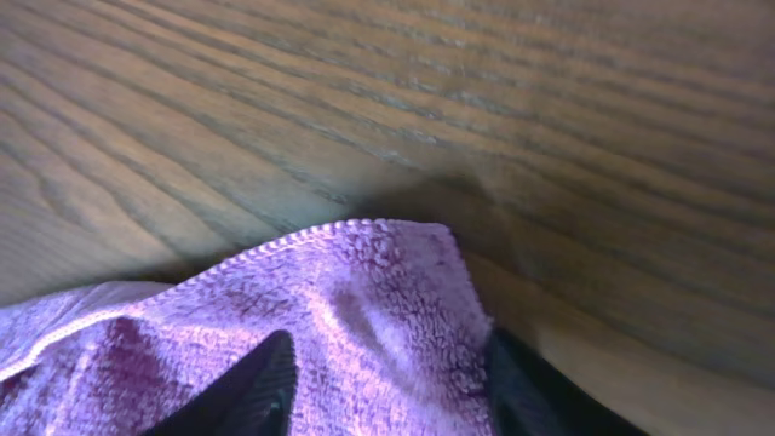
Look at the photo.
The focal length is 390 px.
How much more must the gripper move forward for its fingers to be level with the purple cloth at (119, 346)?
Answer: 1.4 in.
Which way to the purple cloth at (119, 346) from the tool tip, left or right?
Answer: It's left for the purple cloth at (119, 346).
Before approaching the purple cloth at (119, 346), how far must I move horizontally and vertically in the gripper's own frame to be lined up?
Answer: Shift 3.7 in to the left and 1.2 in down.
